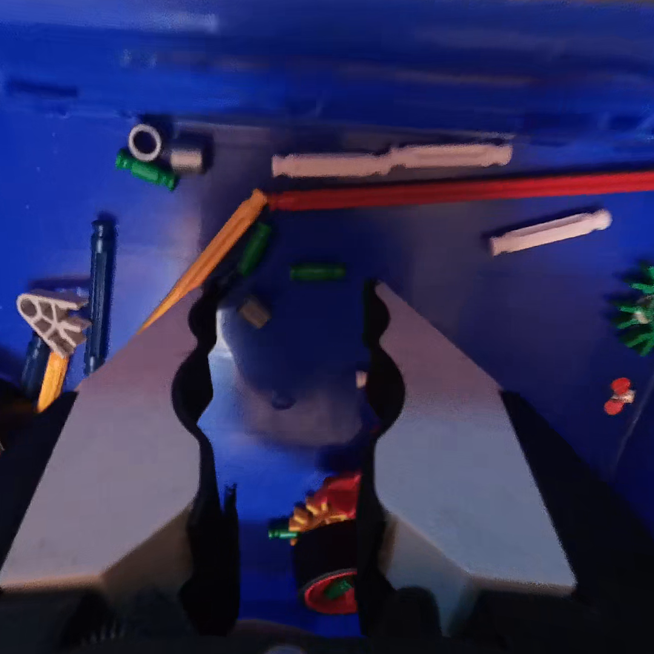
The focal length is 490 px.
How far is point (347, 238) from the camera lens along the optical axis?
6.11 inches

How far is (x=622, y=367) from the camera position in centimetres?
18.0

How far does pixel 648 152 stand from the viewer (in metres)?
0.148

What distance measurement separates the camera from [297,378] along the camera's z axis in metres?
0.175

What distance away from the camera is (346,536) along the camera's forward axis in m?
0.185

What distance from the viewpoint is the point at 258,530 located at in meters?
0.205

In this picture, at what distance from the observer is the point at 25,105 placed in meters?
0.133

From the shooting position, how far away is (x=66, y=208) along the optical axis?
0.146m
